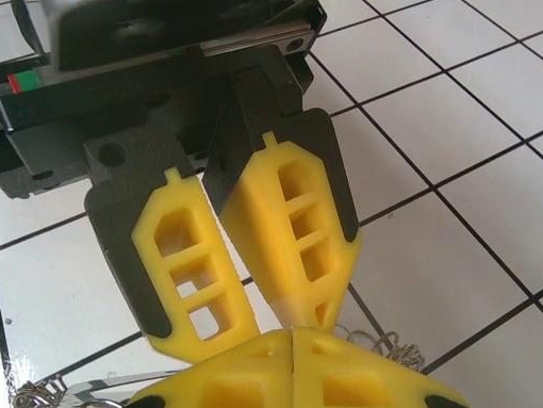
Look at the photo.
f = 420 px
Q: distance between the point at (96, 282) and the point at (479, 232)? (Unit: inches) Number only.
10.3
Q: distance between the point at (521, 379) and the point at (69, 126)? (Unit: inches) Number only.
10.5
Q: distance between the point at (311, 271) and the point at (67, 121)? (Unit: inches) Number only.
3.0
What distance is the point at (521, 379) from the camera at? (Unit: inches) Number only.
9.4
